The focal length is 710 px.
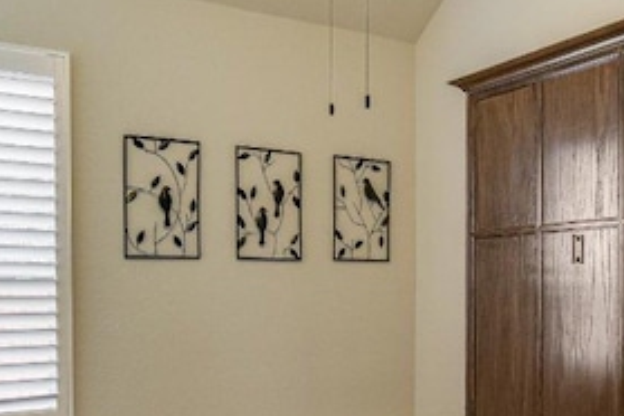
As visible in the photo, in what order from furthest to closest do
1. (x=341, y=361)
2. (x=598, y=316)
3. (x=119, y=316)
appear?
(x=341, y=361) > (x=119, y=316) > (x=598, y=316)

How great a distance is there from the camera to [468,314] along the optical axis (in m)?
3.62

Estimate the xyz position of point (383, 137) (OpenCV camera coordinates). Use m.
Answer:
(0.44, -0.42, 4.53)

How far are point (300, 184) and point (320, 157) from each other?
0.72 feet

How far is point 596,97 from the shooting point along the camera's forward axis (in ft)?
10.1

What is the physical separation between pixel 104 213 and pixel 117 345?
67cm

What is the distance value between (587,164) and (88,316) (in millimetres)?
2402

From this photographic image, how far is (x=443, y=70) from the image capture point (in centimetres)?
446

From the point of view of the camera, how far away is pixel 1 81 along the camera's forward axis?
3300 mm

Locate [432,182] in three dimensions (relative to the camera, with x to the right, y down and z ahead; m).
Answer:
(0.74, -0.14, 4.49)

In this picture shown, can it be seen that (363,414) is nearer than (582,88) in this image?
No

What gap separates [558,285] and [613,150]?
0.62 m

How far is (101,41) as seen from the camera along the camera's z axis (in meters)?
3.63

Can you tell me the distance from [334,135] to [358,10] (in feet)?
2.42

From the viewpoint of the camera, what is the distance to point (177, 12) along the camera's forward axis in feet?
12.7

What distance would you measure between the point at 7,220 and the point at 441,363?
2592 mm

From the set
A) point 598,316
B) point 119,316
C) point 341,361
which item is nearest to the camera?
point 598,316

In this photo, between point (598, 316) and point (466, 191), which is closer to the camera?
point (598, 316)

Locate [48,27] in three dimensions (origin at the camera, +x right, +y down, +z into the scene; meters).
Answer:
(-1.28, -0.86, 3.49)

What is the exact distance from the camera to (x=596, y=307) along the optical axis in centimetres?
301

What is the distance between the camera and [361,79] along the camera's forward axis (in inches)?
176

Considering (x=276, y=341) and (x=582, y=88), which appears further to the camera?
(x=276, y=341)

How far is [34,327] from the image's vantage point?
10.6 feet
